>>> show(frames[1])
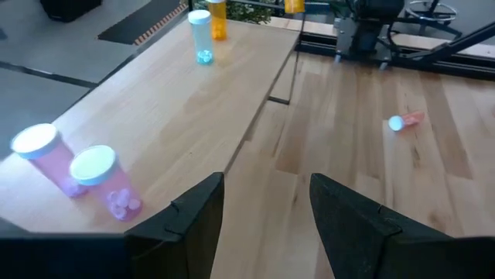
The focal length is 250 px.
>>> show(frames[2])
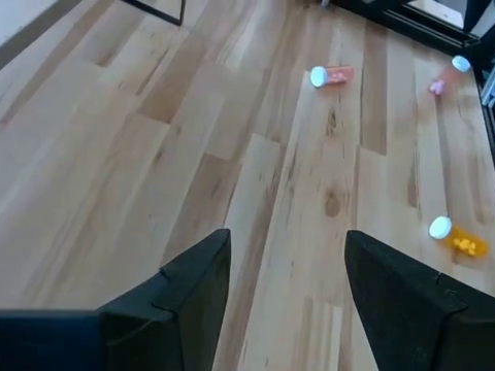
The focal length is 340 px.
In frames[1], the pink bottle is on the left.
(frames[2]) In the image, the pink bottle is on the right.
